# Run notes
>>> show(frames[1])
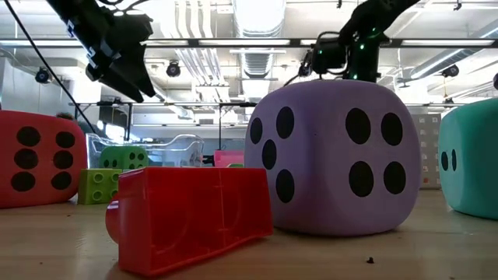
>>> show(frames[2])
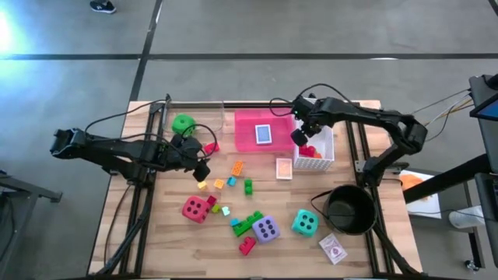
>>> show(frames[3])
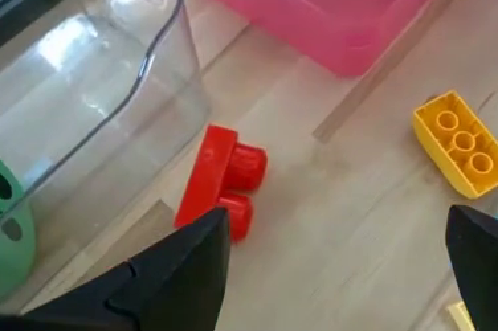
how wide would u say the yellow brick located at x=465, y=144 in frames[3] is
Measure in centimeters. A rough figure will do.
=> 4
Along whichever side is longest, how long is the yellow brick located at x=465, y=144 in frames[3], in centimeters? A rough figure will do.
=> 6
